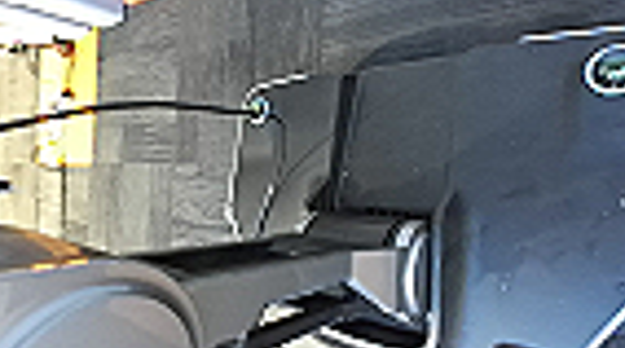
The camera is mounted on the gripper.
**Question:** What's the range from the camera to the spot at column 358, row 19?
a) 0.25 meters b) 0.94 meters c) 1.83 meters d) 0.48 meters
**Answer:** b) 0.94 meters

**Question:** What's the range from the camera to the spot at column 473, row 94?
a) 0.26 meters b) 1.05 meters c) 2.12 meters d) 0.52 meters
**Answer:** d) 0.52 meters

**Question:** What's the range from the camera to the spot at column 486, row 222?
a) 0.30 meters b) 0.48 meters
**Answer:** b) 0.48 meters

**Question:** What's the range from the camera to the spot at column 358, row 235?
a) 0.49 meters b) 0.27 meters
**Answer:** a) 0.49 meters

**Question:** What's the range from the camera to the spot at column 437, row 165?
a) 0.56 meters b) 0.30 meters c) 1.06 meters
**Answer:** a) 0.56 meters

